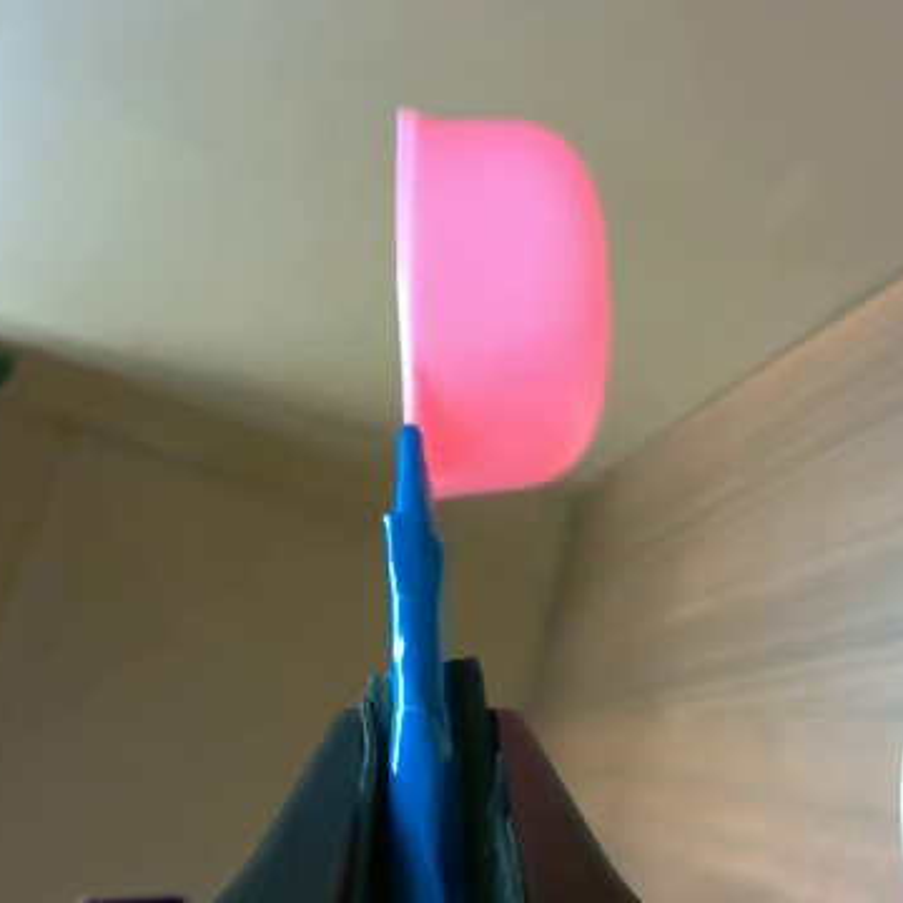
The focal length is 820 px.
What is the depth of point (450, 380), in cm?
13.7
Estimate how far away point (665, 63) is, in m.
0.426
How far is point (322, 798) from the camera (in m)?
0.070
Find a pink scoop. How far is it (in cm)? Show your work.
Position in the image: (502, 227)
Endpoints: (502, 121), (502, 490)
Span in the image = 490 - 121 = 369 px
Physical span ~ 6.7 cm
Depth = focal length * physical span / span in the image = 820 * 6.7 / 369 = 14.9 cm
